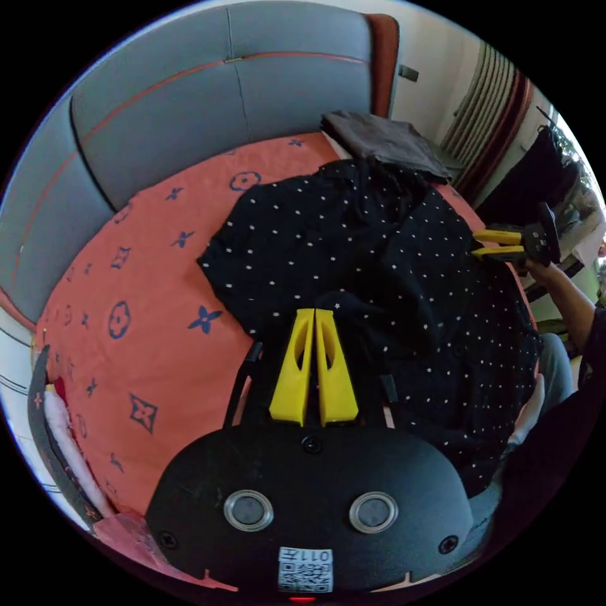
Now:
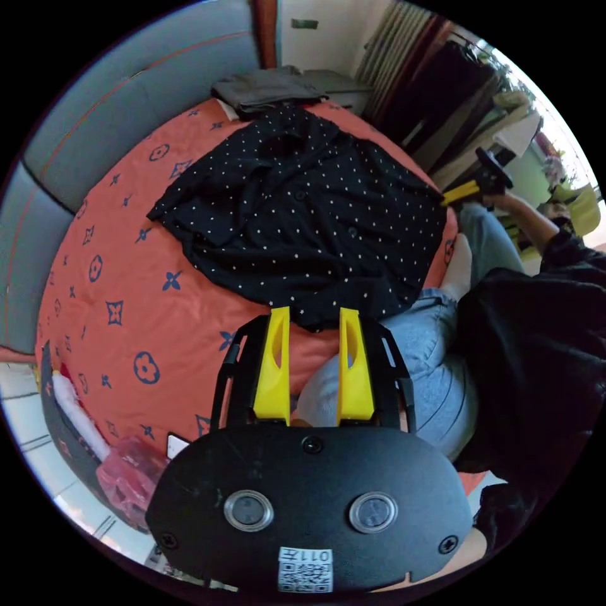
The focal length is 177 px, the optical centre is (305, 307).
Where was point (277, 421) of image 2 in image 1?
on the gripper
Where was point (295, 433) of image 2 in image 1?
on the gripper
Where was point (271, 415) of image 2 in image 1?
on the gripper
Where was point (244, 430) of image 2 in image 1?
on the gripper
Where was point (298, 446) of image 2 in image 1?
on the gripper
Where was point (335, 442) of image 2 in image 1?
on the gripper
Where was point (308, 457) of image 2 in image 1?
on the gripper
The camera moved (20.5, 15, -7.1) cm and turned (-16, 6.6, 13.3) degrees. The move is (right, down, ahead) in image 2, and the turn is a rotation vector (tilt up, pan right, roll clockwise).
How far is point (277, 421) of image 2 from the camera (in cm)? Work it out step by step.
In image 1: it moves with the camera, so can't triangulate
Depth by eye ≈ 6.0 cm
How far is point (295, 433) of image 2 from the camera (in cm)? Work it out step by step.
In image 1: it moves with the camera, so can't triangulate
Depth by eye ≈ 4.9 cm
